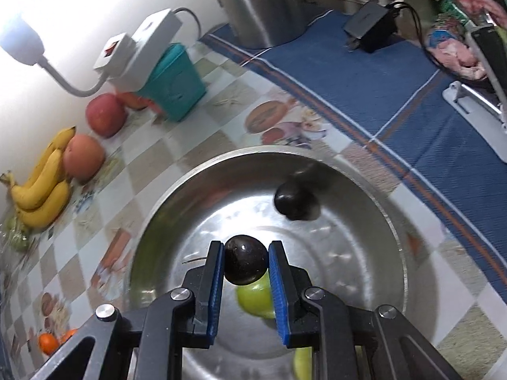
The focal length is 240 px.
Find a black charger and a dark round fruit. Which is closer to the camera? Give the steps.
Black charger: pixel (372, 25), depth ≈ 22.5 cm
Dark round fruit: pixel (245, 259), depth ≈ 12.0 cm
Comparison: 12.0 < 22.5
Answer: dark round fruit
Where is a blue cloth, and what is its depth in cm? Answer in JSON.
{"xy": [384, 91], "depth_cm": 22.5}
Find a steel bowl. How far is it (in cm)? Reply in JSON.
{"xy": [173, 198], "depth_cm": 22.1}
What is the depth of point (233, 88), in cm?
31.1
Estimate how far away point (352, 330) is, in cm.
6.4
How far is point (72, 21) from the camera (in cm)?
27.8
